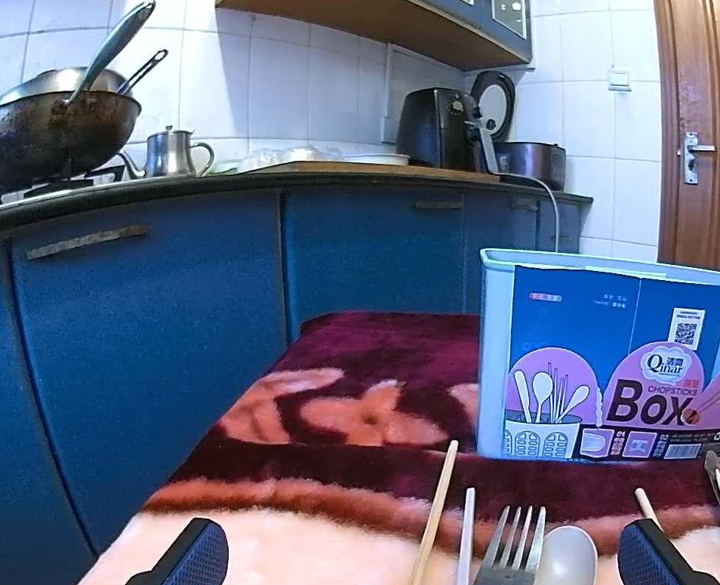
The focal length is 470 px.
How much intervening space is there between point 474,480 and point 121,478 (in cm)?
49.5

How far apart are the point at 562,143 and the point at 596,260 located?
1.499 m

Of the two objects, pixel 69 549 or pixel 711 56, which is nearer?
pixel 69 549

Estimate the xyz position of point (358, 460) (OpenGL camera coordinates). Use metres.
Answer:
(-0.002, -0.094, -0.251)

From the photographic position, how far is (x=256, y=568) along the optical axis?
170mm

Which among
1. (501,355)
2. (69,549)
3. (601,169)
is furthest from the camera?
(601,169)

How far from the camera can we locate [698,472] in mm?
201

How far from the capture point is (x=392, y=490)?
0.218m

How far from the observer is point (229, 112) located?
111.4cm

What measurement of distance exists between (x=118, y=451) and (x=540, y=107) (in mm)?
1697

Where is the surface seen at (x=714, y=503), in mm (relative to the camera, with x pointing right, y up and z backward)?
(184, -103, -172)

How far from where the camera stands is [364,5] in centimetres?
111.8

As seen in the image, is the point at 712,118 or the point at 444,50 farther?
the point at 444,50

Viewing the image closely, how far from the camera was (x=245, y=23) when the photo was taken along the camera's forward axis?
1091mm

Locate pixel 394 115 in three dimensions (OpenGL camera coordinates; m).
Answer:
(0.099, 0.611, -1.521)

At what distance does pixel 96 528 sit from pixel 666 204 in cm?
168.4

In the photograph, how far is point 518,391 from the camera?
0.237 metres

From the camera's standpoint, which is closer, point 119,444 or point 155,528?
point 155,528

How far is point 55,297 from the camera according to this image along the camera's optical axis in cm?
45.1

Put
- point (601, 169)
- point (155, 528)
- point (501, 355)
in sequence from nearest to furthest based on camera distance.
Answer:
point (155, 528), point (501, 355), point (601, 169)

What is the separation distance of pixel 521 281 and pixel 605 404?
0.271 ft

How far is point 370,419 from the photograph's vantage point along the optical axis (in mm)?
318

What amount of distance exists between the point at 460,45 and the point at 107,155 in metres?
1.231
